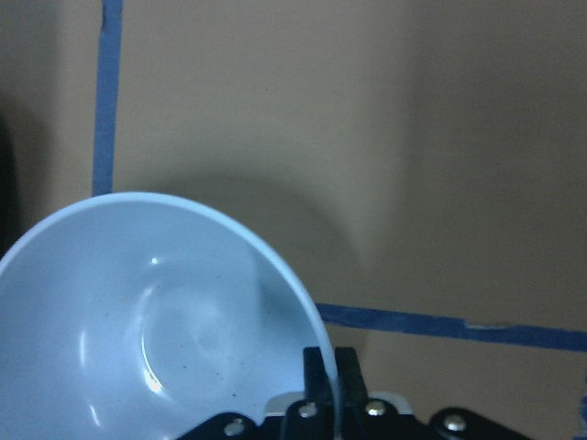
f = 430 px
What depth would a depth sensor at the camera report for point (515, 374)?
1) 5 inches 2) 13 inches 3) 8 inches
=> 3)
How far back from the lens is point (127, 236)?
1) 7 inches 2) 15 inches
=> 1)
How far into the scene is point (263, 182), counting from the camera?
1) 8 inches 2) 14 inches 3) 5 inches
=> 1)
Point (220, 280): less than 20 inches from camera?
1) Yes 2) No
=> 1)
Distance of point (388, 102) relative to point (515, 374)?
1) 6 inches 2) 12 inches
=> 1)
Let me know the depth of point (75, 393).
1) 2 inches 2) 7 inches 3) 3 inches 4) 5 inches
=> 2)
Would point (403, 34) be more than 10 inches from the camera in this shot?
1) No 2) Yes
=> 1)
